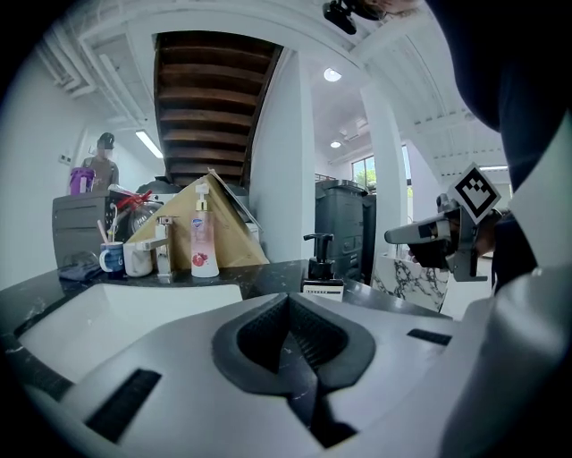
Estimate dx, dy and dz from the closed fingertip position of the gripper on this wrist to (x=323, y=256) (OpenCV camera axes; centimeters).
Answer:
(5.3, -0.8, 10.3)

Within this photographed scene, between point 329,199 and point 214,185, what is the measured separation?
31.95 inches

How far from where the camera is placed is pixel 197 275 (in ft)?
1.08

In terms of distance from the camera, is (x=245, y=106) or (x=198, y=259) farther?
(x=245, y=106)

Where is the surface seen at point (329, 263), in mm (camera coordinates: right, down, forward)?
(69, 56, 206)

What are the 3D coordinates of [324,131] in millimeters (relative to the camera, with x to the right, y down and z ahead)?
(1114, -2796, 3346)

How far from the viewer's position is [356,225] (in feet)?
3.47

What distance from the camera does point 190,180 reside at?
1.88m

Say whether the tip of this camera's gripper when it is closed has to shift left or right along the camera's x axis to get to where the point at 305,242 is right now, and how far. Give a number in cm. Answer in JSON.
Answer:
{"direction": "right", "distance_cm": 10.5}

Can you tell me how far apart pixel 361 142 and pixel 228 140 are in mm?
4101

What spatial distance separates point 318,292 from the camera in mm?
193

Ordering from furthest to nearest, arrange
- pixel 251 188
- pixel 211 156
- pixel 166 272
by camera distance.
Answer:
pixel 251 188, pixel 211 156, pixel 166 272

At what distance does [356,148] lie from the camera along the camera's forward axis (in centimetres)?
387.4

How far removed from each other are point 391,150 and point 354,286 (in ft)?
4.37

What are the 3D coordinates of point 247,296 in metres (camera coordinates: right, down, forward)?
(-0.083, 0.145, 0.263)

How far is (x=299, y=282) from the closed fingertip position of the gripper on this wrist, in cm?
25.0

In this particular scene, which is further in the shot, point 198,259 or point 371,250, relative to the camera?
point 371,250

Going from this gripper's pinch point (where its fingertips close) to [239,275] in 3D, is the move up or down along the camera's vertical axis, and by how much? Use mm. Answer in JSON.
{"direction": "down", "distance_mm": 85}

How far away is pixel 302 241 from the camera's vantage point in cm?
79.3

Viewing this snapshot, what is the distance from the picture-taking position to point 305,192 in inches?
30.75

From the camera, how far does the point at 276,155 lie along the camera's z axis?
45.48 inches

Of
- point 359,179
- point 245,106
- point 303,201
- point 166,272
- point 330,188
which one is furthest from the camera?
point 359,179

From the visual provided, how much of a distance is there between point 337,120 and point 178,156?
3593 millimetres

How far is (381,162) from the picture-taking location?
1056 mm

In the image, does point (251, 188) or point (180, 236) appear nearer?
point (180, 236)

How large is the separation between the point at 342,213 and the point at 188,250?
0.98 metres

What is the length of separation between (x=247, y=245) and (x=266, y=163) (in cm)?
127.5
